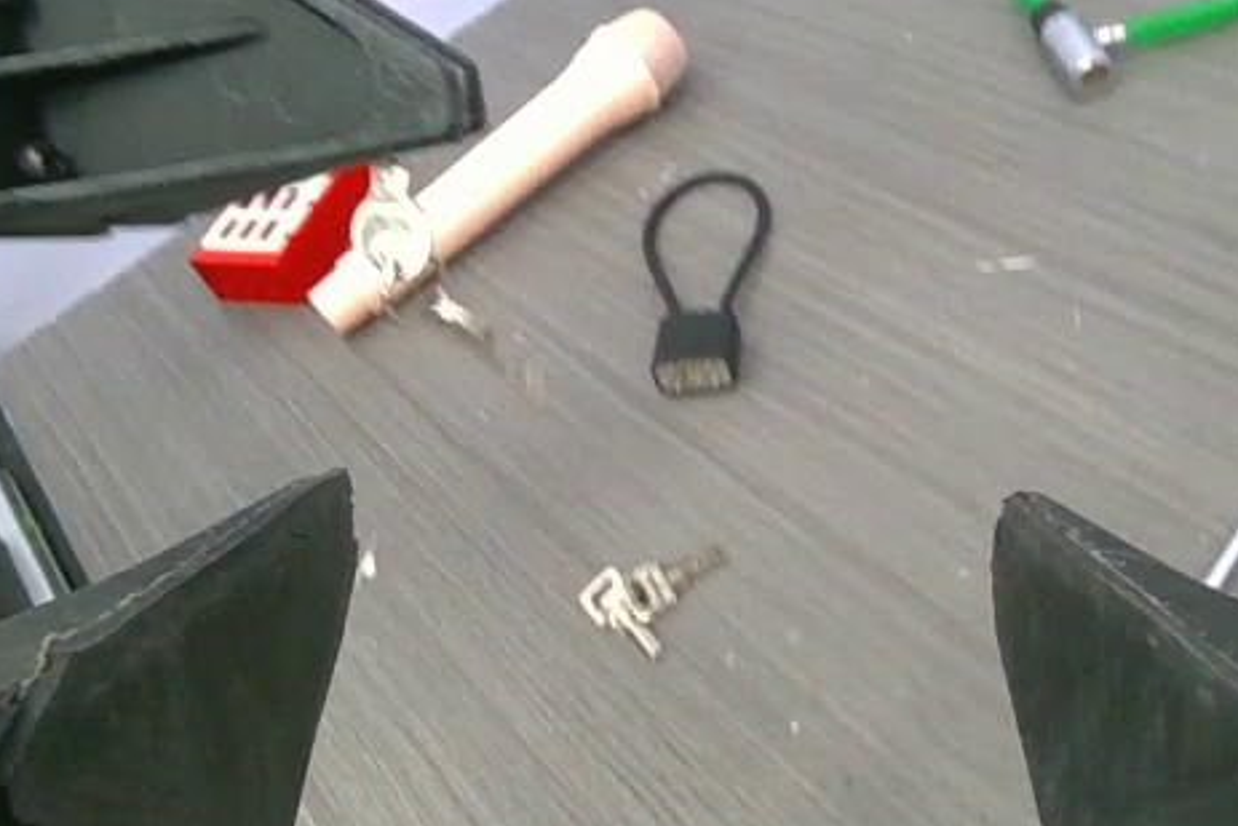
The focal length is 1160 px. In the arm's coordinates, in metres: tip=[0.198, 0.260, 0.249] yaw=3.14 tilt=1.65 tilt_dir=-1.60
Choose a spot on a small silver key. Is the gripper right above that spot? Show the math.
Small silver key: at (624, 594)
Going straight down, the gripper lands: below the image
Gap right in the image: about -0.091 m
Gap up in the image: about 0.150 m
Image right, in the arm's axes = (cos(yaw), sin(yaw)) = (cos(3.14), sin(3.14)) = (-1.000, 0.002)
Image up, in the arm's axes = (-sin(yaw), cos(yaw)) = (-0.002, -1.000)
Move = gap right * image right + gap up * image up = -0.091 * (-1.000, 0.002) + 0.150 * (-0.002, -1.000) = (0.091, -0.150) m
Target = tip + move = (0.198, 0.260) + (0.091, -0.150) = (0.289, 0.110) m
Length of the move = sqrt(0.091^2 + (-0.150)^2) = 0.175 m
Lined up (within 0.02 m)? 0.175 >= 0.02, so no
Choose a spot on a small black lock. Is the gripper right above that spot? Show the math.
Small black lock: at (696, 351)
Going straight down, the gripper lands: below the image
Gap right in the image: about -0.056 m
Gap up in the image: about 0.247 m
Image right, in the arm's axes = (cos(yaw), sin(yaw)) = (cos(3.14), sin(3.14)) = (-1.000, 0.002)
Image up, in the arm's axes = (-sin(yaw), cos(yaw)) = (-0.002, -1.000)
Move = gap right * image right + gap up * image up = -0.056 * (-1.000, 0.002) + 0.247 * (-0.002, -1.000) = (0.056, -0.247) m
Target = tip + move = (0.198, 0.260) + (0.056, -0.247) = (0.254, 0.013) m
Length of the move = sqrt(0.056^2 + (-0.247)^2) = 0.253 m
Lined up (within 0.02 m)? 0.253 >= 0.02, so no
